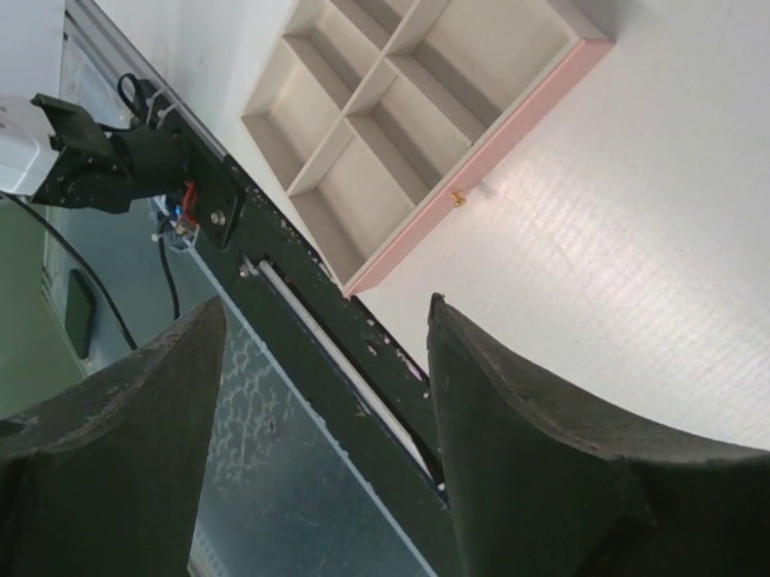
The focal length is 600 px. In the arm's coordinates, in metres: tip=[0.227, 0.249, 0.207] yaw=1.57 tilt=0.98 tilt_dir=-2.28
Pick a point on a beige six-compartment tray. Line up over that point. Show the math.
Beige six-compartment tray: pixel (436, 46)
Where the gripper would land: (647, 192)
Error right in the image ≈ -0.124 m
Error up in the image ≈ 0.065 m
Image right, in the arm's axes = (cos(yaw), sin(yaw)) = (cos(1.57), sin(1.57)) = (0.001, 1.000)
Image up, in the arm's axes = (-sin(yaw), cos(yaw)) = (-1.000, 0.001)
Move = error right × image right + error up × image up = -0.124 × (0.001, 1.000) + 0.065 × (-1.000, 0.001) = (-0.065, -0.124) m
Goal = tip + move = (0.227, 0.249) + (-0.065, -0.124) = (0.162, 0.125) m
Length of the move = √((-0.065)² + (-0.124)²) = 0.140 m
Lined up before the move (within 0.02 m)? 0.140 ≥ 0.02, so no
